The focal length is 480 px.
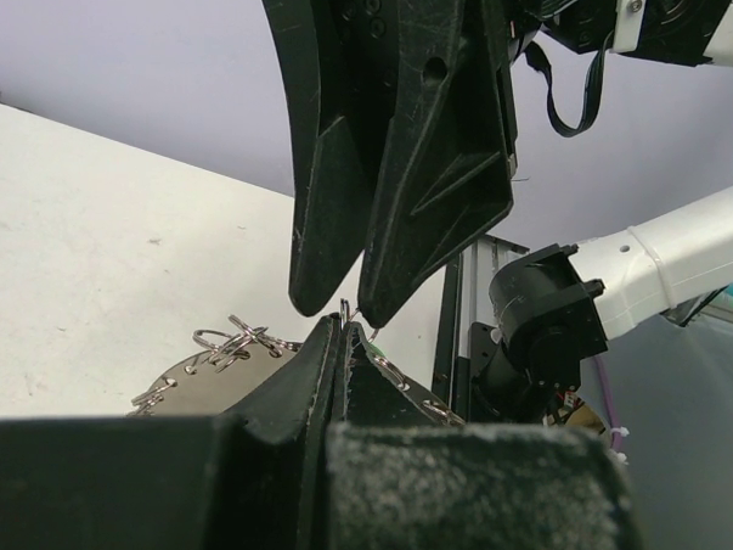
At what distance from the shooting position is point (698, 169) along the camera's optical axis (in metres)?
0.580

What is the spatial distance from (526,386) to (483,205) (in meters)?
0.252

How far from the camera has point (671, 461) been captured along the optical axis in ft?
1.444

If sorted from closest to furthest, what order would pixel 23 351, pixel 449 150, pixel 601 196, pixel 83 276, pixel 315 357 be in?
1. pixel 315 357
2. pixel 449 150
3. pixel 23 351
4. pixel 83 276
5. pixel 601 196

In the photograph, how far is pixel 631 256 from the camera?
33.4cm

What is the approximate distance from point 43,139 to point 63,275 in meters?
0.289

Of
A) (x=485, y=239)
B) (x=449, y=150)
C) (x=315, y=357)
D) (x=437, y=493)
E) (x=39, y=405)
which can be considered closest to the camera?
(x=437, y=493)

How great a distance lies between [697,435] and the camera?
479mm

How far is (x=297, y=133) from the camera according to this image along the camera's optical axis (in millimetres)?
173

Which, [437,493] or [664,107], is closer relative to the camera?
[437,493]

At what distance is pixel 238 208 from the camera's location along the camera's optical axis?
59.6 cm

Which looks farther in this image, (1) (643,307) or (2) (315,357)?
(1) (643,307)

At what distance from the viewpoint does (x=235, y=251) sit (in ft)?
1.726

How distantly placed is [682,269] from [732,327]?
1.523ft

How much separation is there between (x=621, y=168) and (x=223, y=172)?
54.3cm

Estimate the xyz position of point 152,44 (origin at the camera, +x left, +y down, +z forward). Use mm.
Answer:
(283, -305, 621)

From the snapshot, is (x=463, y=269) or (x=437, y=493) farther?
(x=463, y=269)

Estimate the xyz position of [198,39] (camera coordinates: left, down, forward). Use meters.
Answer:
(0.216, -0.303, 0.607)

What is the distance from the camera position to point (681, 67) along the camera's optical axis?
52.4cm

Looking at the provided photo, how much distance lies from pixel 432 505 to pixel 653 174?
0.678 metres

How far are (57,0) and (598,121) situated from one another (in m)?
0.706

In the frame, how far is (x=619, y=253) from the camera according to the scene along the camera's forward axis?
1.116 ft

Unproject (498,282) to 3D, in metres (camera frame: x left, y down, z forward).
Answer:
(-0.107, 0.006, 0.388)
